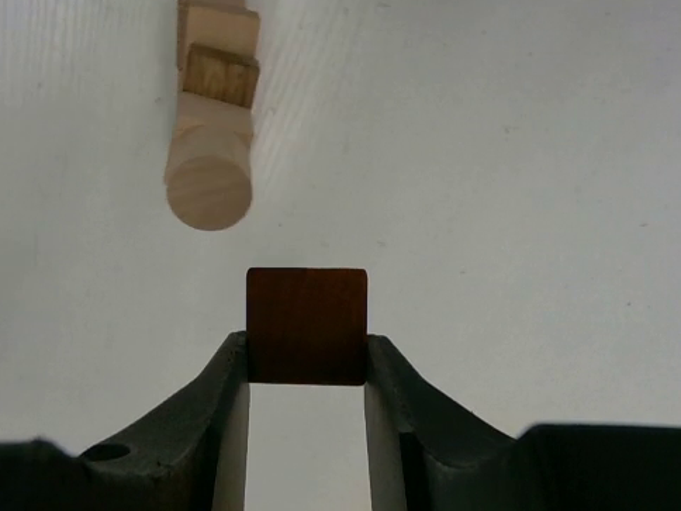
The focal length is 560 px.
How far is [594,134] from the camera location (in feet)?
1.07

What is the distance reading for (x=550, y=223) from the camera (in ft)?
1.19

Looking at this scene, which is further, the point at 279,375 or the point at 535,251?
the point at 535,251

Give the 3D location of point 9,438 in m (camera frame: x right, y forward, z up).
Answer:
(-0.250, 0.401, -0.138)

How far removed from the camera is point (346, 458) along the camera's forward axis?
1.557ft

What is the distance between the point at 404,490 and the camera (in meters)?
0.07

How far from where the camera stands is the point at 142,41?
26.7 cm

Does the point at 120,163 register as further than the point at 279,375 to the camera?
Yes

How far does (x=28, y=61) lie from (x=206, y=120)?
0.12 metres

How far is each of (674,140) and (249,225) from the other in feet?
0.85

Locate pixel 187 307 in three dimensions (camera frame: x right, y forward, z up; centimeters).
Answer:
(-10.1, 36.1, -3.4)

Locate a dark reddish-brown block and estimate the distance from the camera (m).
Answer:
(306, 320), 0.134 m

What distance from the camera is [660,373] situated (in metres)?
0.46

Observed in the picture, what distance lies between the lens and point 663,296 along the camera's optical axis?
41.0cm

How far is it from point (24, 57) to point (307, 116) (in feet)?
0.47

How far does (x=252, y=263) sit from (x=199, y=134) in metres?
0.16

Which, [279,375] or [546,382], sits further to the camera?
[546,382]

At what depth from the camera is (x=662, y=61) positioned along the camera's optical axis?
12.11 inches
